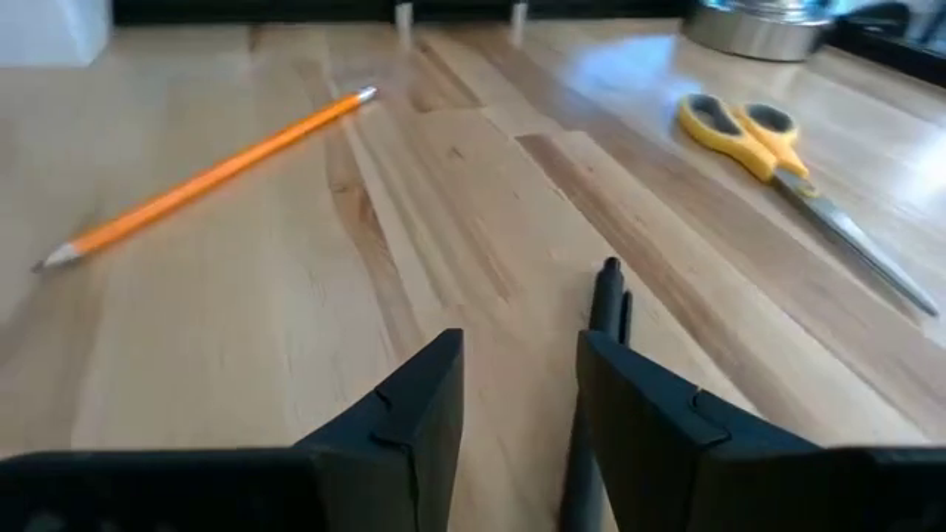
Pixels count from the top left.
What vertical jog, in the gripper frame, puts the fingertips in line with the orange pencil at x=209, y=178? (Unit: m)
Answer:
For the arm to point straight at the orange pencil at x=209, y=178, its up/down shift in the gripper's frame is 0.020 metres up.
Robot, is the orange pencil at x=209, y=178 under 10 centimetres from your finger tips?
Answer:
Nope.
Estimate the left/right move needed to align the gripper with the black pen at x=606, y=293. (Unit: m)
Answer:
Roughly 0.033 metres right for the black pen at x=606, y=293.
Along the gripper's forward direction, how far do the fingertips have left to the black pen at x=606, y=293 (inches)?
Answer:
About 2.3 inches along the axis.
